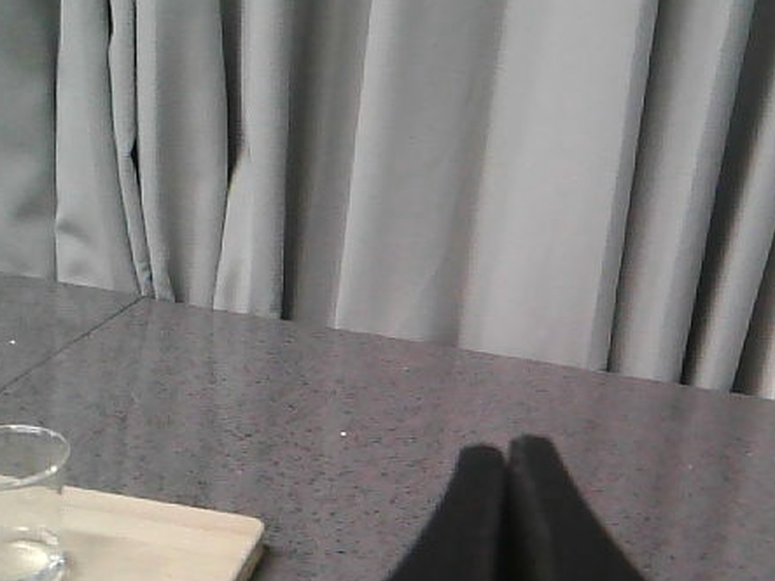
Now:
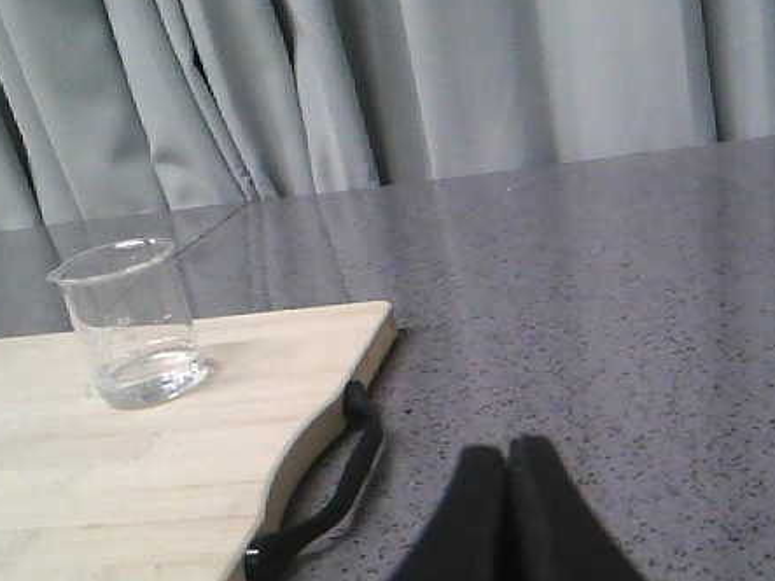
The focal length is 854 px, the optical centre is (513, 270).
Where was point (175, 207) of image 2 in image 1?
[63, 279]
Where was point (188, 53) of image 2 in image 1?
[127, 144]
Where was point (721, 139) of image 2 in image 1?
[610, 369]
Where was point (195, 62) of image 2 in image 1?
[131, 153]
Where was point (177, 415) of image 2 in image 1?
out of view
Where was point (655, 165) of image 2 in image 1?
[545, 381]
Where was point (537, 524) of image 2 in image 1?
on the gripper
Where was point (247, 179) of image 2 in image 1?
[147, 274]
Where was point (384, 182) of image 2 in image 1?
[284, 315]
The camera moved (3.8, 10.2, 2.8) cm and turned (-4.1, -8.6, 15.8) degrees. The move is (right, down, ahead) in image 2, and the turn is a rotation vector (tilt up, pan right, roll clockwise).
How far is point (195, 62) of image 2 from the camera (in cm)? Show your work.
Same point in image 1: (131, 153)
Lens distortion: small
Without the rotation = (131, 153) rotated by (4.1, 8.6, -15.8) degrees = (248, 186)
Shift in y = 186 - 62 = 124 px
Pixels from centre = 186 - 270 = -84 px
Depth = (focal length * move down - pixels from centre * move ahead) / shift = (854 * 10.2 - (-84) * 2.8) / 124 = (8710.8 - (-235.2)) / 124 = 8946 / 124 = 72.1 cm
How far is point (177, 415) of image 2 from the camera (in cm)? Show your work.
Same point in image 1: out of view, so can't triangulate
Depth ≈ 35.2 cm
